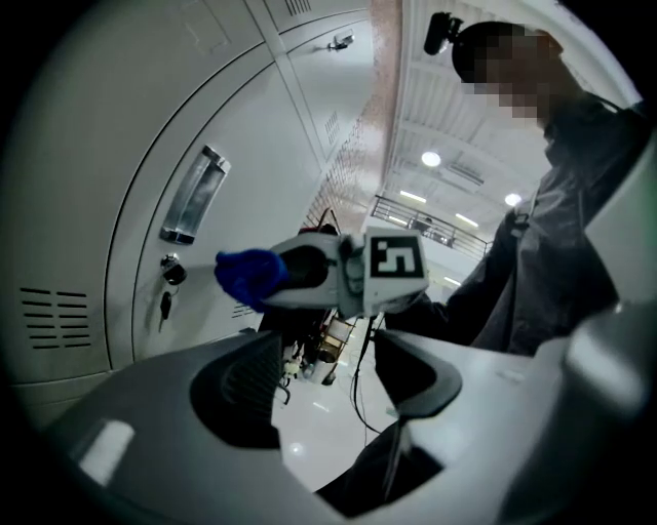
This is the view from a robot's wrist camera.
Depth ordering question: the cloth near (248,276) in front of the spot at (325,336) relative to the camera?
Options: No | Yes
Yes
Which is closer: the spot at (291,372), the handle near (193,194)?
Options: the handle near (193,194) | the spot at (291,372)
the handle near (193,194)
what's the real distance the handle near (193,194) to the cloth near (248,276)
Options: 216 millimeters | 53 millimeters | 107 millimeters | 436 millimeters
107 millimeters
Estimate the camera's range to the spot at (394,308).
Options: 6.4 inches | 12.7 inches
6.4 inches
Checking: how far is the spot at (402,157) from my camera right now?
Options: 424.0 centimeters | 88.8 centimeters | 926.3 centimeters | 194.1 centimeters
424.0 centimeters
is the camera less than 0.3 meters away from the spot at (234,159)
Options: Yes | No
Yes
